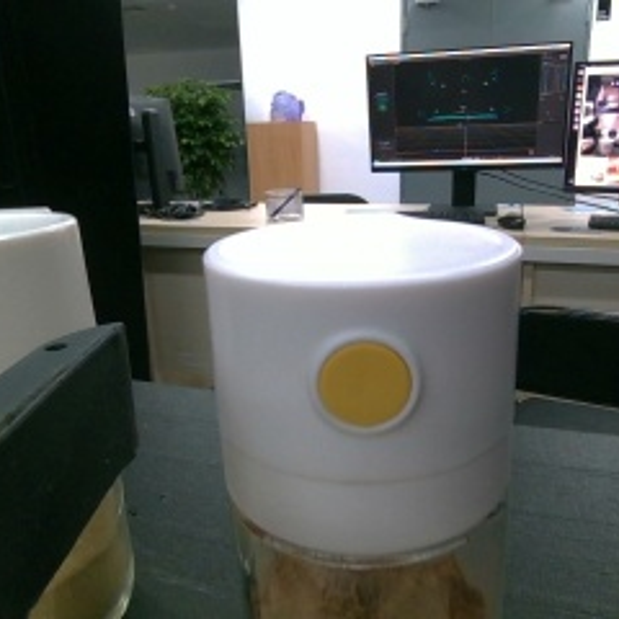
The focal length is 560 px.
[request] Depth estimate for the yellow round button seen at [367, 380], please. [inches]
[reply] It's 3.3 in away.
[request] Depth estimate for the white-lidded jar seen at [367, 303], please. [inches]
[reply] It's 3.2 in away.
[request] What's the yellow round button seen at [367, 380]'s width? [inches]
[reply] 0.5 in wide.
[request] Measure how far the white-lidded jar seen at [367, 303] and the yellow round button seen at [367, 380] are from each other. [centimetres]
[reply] About 1.2 cm.
